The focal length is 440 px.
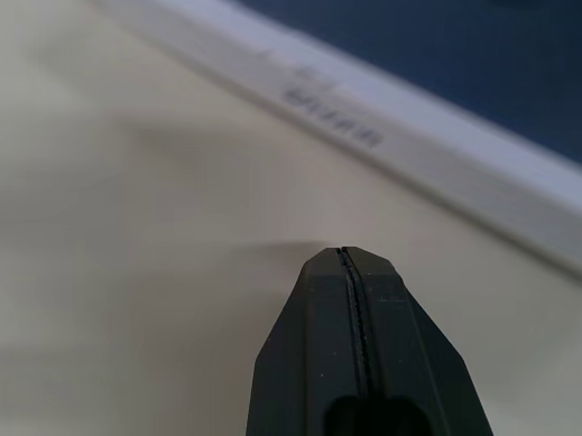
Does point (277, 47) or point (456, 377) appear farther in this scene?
point (277, 47)

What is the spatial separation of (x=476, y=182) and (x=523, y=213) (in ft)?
0.038

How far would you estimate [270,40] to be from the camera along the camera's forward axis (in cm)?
9.3

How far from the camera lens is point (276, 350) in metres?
0.066

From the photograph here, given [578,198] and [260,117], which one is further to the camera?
[260,117]

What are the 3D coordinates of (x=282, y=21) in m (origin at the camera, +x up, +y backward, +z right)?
(0.042, -0.094, -0.002)

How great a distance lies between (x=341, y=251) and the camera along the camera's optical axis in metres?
0.092

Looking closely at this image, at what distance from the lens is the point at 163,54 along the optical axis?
120 mm

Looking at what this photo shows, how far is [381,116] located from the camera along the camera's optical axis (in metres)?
0.084

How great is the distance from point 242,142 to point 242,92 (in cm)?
1.5

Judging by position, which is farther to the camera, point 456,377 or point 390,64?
point 390,64

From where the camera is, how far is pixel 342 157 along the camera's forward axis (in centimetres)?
11.2

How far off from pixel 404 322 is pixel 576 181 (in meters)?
0.041

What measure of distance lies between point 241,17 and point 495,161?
0.203 feet

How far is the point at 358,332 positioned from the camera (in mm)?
65

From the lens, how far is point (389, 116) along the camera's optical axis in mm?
83

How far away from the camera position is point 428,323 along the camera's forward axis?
0.224 feet

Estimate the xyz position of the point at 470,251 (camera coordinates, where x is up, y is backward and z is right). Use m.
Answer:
(-0.008, -0.105, 0.043)

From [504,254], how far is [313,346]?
65mm

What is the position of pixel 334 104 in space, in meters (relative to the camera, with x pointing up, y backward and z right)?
(0.024, -0.092, 0.009)
